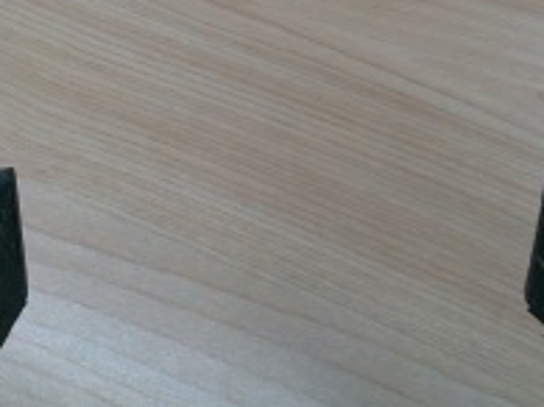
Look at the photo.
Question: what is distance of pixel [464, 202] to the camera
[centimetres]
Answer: 17.1 centimetres

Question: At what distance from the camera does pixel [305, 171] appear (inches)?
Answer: 6.8 inches

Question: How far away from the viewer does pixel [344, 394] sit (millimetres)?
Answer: 142 millimetres

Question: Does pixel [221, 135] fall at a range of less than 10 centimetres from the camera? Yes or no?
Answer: no

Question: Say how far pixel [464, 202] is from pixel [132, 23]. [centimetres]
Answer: 11.9 centimetres

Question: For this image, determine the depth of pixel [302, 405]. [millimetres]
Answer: 140 millimetres

